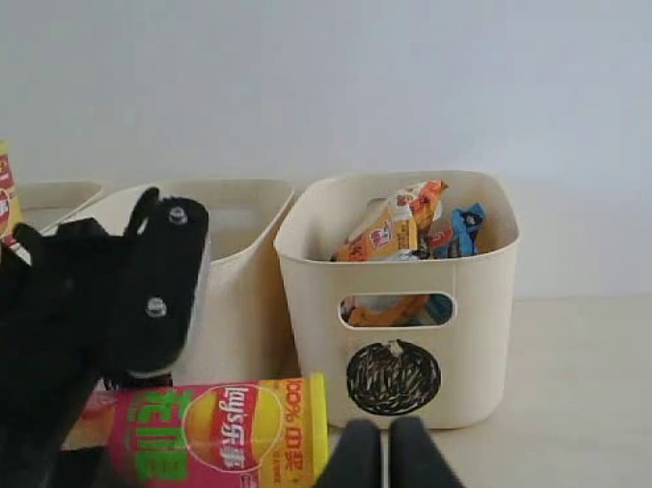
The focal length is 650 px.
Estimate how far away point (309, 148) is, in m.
0.64
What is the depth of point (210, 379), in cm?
47.3
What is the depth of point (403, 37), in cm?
58.4
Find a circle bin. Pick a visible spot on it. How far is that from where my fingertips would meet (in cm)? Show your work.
Where the fingertips would meet: pixel (382, 462), depth ~ 12.0 cm
Circle bin: pixel (454, 359), depth ~ 45.8 cm
Ahead = object depth - fingertip depth = 45.8 - 12.0 = 33.8 cm
Right of the fingertips ~ 4.9 cm
Down from the fingertips ~ 1.7 cm
Distance = sqrt(ahead**2 + right**2 + down**2) = sqrt(33.8**2 + 4.9**2 + 1.7**2) = 34.2 cm
